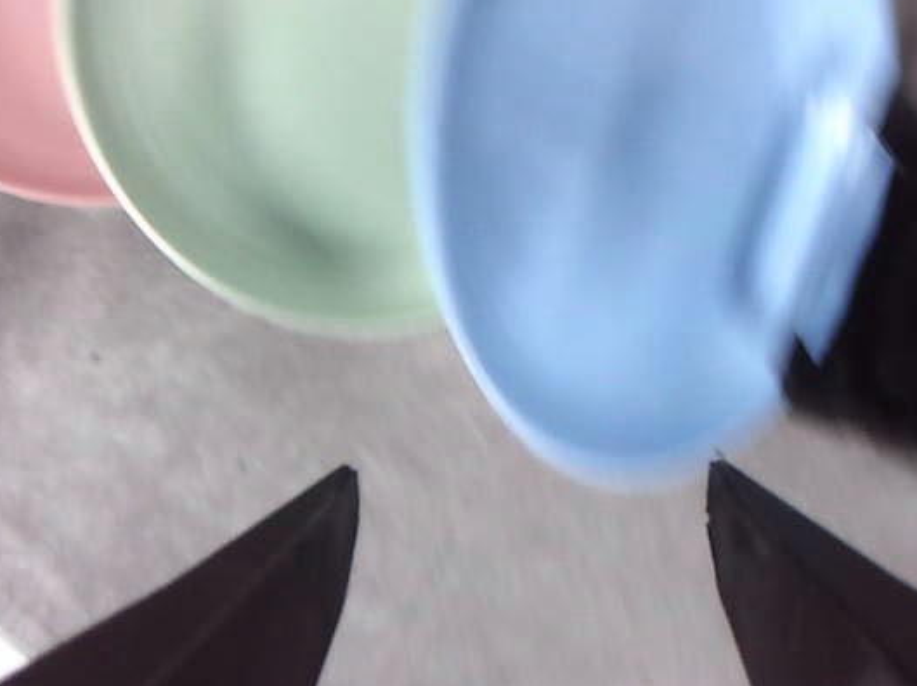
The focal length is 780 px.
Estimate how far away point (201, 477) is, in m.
0.381
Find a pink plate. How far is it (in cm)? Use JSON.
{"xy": [23, 148], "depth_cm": 34.2}
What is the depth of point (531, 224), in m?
0.244
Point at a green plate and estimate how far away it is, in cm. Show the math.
Pixel: (240, 19)
Endpoints: (71, 95), (403, 112)
Size in the image = √((403 − 71)² + (112 − 95)²) = 332 px
True size ≈ 11.9 cm
Depth = focal length × true size / size in the image = 780 × 11.9 / 332 = 28.0 cm
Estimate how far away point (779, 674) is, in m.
0.093
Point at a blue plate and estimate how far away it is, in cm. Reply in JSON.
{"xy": [659, 71], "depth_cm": 25.2}
